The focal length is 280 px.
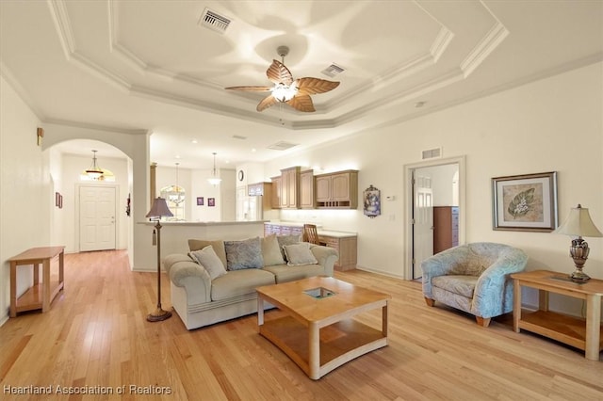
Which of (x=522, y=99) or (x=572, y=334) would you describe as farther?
(x=522, y=99)

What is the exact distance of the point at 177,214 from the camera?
11.1 meters

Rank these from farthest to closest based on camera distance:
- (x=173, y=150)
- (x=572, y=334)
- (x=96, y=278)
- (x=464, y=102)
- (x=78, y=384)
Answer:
(x=173, y=150), (x=96, y=278), (x=464, y=102), (x=572, y=334), (x=78, y=384)

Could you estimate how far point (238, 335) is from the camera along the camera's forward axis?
9.53ft

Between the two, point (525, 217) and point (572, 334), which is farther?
point (525, 217)

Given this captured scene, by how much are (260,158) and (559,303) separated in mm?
7692

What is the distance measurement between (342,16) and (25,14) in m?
2.66

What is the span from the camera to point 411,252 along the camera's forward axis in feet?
16.5

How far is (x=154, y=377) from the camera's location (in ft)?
7.16

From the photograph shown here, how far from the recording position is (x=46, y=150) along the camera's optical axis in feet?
16.8

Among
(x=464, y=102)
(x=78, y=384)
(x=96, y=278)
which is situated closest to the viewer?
(x=78, y=384)

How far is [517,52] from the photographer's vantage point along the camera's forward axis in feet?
9.69

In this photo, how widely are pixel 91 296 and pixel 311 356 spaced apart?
3710 millimetres

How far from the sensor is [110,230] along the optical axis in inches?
339

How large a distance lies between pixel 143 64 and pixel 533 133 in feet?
16.0

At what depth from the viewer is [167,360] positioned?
7.99 ft

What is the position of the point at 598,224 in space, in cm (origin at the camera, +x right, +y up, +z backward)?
(319, -26, -301)

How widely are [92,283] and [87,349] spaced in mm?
2727

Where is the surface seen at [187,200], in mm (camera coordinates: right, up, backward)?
(-4521, -19, -11078)

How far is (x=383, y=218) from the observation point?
5430 mm

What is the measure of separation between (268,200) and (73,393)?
6957 mm

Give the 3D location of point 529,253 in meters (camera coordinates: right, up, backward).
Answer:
(2.85, -0.67, -3.51)

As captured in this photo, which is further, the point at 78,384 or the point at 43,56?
the point at 43,56
